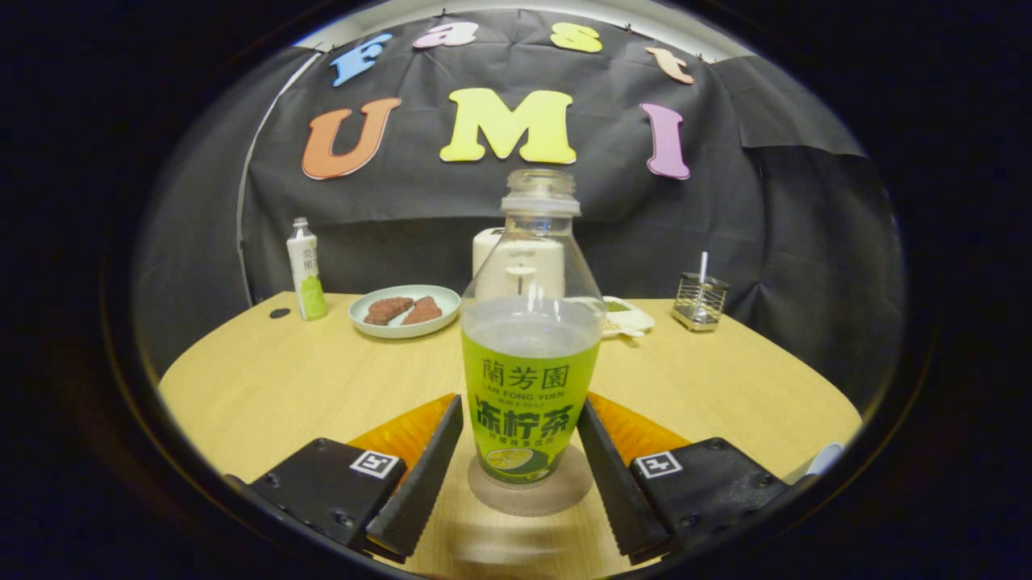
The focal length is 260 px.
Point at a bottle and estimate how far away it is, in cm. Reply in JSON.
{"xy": [532, 319], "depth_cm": 9.5}
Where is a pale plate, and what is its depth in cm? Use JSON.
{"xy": [632, 319], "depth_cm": 41.1}
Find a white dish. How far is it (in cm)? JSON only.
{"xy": [392, 331], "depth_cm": 33.2}
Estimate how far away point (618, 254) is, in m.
0.594
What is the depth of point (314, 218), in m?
0.473
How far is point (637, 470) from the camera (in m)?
0.062
